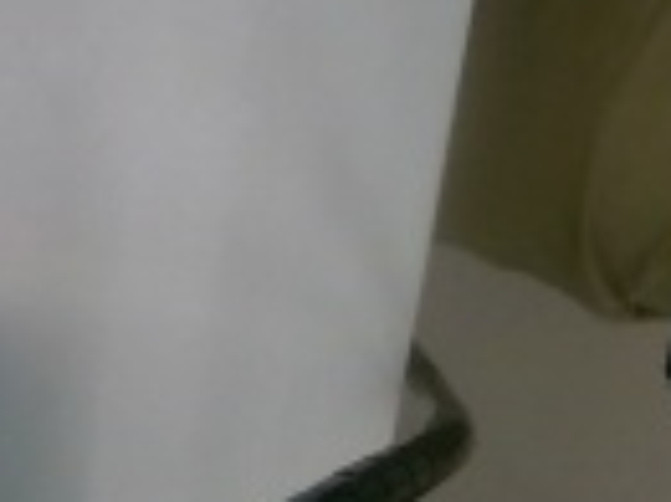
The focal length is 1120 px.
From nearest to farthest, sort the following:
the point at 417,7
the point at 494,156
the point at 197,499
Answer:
the point at 417,7, the point at 197,499, the point at 494,156

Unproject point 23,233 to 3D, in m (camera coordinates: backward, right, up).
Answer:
(-0.328, -0.094, 0.005)

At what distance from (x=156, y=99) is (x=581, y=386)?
0.87m

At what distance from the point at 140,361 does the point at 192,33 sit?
10.3 cm

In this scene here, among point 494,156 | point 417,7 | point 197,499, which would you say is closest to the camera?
point 417,7

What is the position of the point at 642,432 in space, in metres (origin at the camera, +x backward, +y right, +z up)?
(-1.155, 0.278, -0.166)

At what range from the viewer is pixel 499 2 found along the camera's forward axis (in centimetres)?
46.7

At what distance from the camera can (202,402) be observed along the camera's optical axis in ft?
1.16

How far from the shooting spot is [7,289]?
0.33m

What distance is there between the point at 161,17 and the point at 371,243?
0.09 meters

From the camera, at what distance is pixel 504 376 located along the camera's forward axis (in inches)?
43.90

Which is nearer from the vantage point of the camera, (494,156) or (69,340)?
(69,340)

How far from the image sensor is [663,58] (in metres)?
0.45

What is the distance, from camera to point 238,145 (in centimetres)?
33.1

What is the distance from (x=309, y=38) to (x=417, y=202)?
0.06 metres

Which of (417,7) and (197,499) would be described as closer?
(417,7)

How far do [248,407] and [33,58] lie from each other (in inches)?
5.01

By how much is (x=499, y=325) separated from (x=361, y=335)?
0.76 metres

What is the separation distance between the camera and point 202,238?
338 mm

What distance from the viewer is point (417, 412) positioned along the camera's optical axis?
382 mm

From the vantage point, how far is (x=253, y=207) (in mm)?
337

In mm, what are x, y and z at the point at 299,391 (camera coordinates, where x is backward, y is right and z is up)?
(-358, -13, -43)
